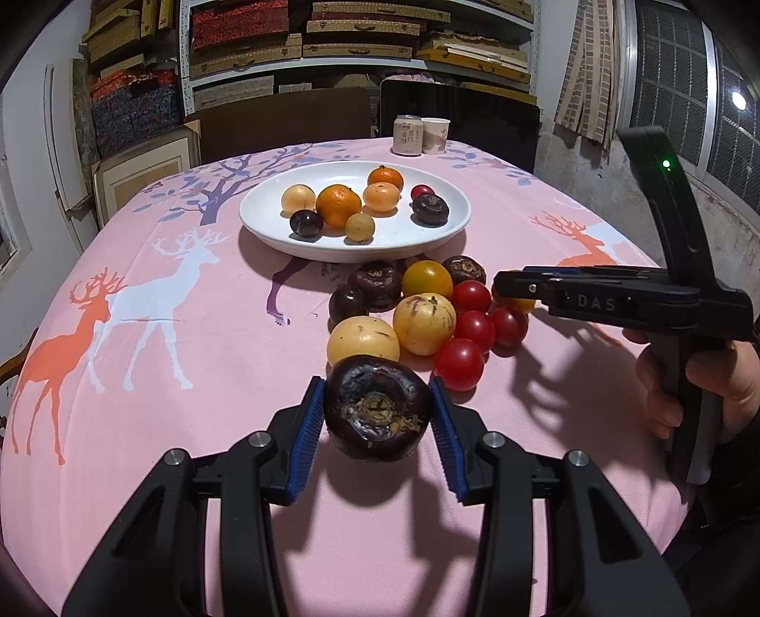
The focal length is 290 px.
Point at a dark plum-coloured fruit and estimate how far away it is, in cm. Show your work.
Location: (378, 406)
Edge pixels: (324, 400), (429, 419)
Span in pixels = √((429 - 324)² + (419 - 400)²) = 107 px
Physical span ≈ 4.1 cm
Depth = focal length · physical span / span in pixels = 290 · 4.1 / 107 = 11.1 cm
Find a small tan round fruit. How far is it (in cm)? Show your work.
Location: (360, 335)
Edge pixels: (327, 342), (396, 336)
Span in pixels = √((396 - 327)² + (342 - 336)²) = 69 px
Physical span ≈ 4.0 cm
Depth = focal length · physical span / span in pixels = 290 · 4.0 / 69 = 16.8 cm
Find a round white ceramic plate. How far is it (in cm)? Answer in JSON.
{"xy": [326, 247], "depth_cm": 21.4}
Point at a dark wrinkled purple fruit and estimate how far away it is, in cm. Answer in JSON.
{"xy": [431, 209], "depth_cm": 29.6}
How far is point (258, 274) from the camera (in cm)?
25.1
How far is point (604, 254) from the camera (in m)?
0.312
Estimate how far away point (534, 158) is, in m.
1.465
